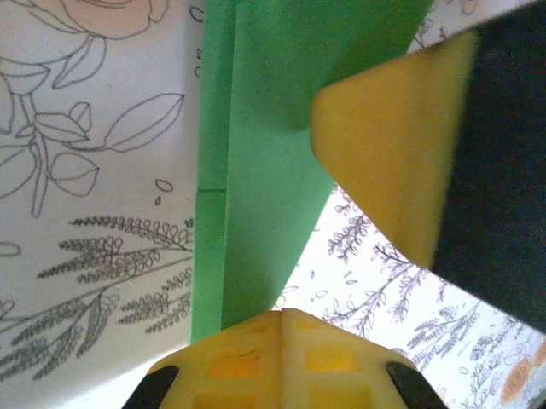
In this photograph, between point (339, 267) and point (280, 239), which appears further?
point (339, 267)

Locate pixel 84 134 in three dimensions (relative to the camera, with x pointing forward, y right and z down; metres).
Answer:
(0.070, -0.041, -0.015)

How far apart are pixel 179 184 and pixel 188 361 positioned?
0.041 meters

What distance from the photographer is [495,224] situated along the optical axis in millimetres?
47

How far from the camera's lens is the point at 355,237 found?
4.74 inches

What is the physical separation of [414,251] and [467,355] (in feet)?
0.611

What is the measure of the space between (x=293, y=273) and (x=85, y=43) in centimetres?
8.3

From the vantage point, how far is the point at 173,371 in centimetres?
6.2

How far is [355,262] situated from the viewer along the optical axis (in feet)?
0.406

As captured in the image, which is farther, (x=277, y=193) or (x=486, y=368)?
(x=486, y=368)

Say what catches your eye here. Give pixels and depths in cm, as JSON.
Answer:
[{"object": "green paper", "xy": [257, 170], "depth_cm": 8.1}]

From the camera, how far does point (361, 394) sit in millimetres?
58

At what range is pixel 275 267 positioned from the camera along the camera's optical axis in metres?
0.093

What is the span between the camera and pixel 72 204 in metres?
0.073

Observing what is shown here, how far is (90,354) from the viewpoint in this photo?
3.26 inches

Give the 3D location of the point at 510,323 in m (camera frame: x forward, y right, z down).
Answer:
(0.216, 0.154, 0.078)

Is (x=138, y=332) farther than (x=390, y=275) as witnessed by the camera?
No
